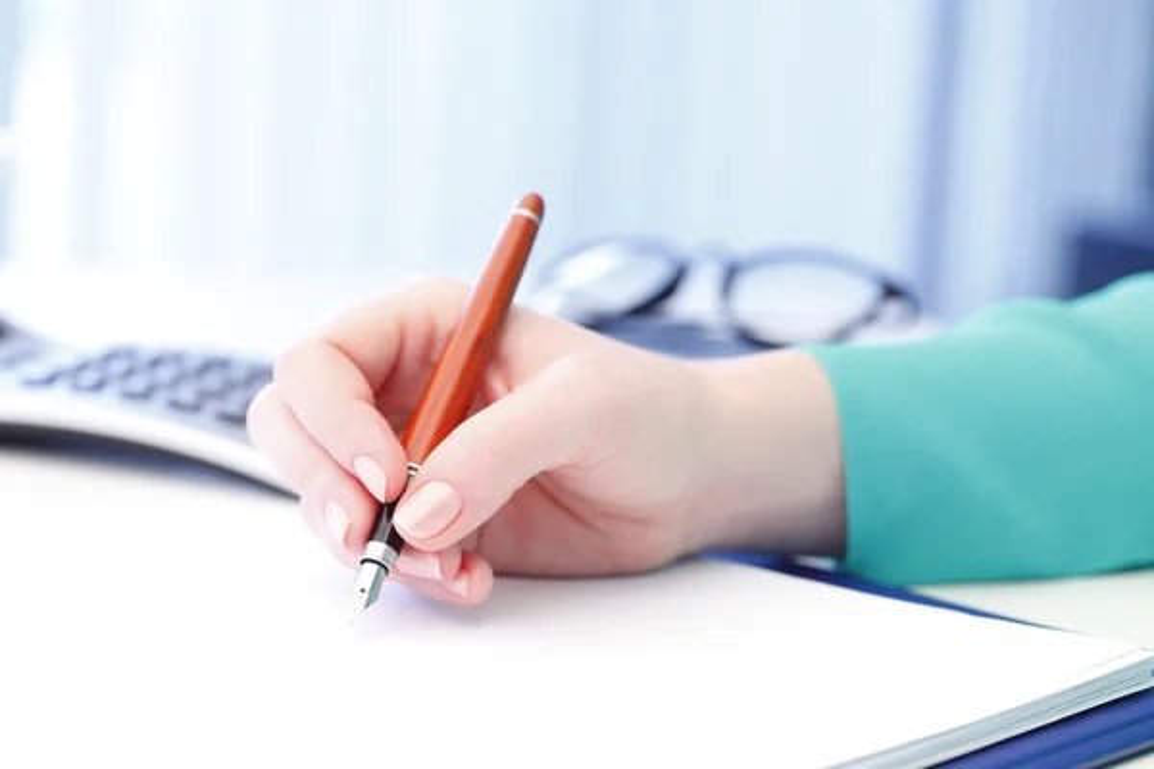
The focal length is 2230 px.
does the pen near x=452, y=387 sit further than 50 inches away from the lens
Nope.

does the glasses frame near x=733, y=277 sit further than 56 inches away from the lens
Nope.

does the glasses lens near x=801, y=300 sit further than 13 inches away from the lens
Yep.

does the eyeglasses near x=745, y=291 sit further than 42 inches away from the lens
Nope.

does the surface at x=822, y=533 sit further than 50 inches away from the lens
Nope.

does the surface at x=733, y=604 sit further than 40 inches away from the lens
Nope.

